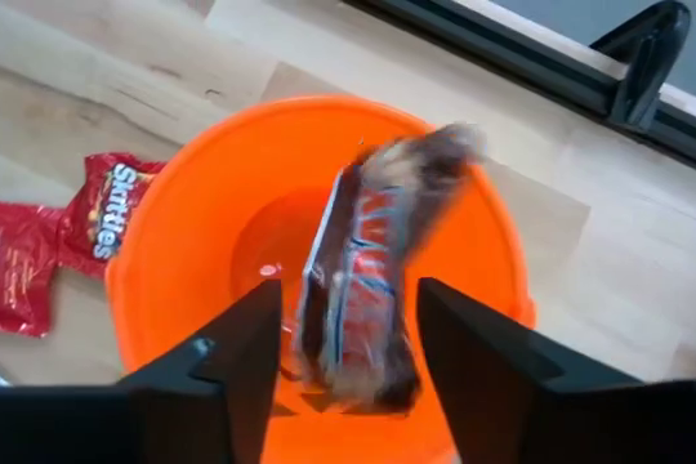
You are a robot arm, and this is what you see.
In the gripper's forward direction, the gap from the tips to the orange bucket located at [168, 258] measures 5.8 centimetres.
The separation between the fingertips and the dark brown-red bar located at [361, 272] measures 1.1 centimetres.
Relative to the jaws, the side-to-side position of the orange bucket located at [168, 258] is 7.2 centimetres left.
